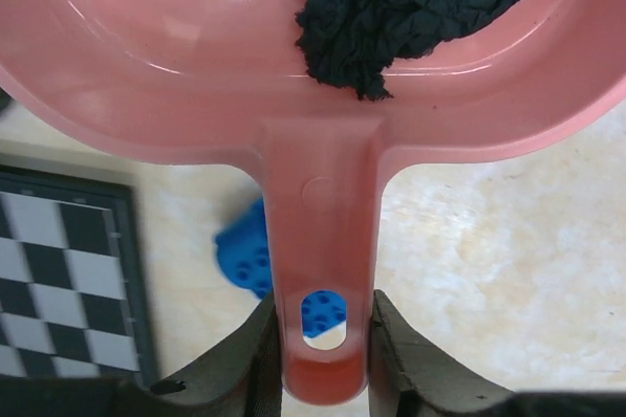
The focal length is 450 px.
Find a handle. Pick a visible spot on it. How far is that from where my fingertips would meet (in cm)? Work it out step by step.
Where the fingertips would meet: pixel (328, 302), depth: about 14.9 cm
Handle: pixel (319, 179), depth: about 10.8 cm
Forward = object depth - fingertip depth = 10.8 - 14.9 = -4.1 cm
Right of the fingertips: about -0.2 cm
Down from the fingertips: about -3.4 cm
Distance = sqrt(forward^2 + right^2 + down^2) = sqrt((-4.1)^2 + (-0.2)^2 + (-3.4)^2) = 5.3 cm
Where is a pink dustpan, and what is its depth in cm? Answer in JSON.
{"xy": [162, 72], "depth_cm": 11.3}
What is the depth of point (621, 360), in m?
0.295
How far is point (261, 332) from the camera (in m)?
0.105
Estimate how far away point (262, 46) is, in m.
0.113
